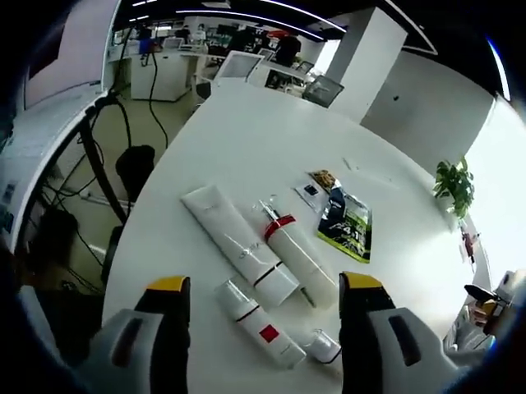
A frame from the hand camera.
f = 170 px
> If objects were handed over in order from the top of the image to the bottom, which of the tube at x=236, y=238 or the red square would be handed over last?
the red square
> If this image loads line by line from the top down, which of the red square or the tube appears on screen first?
the tube
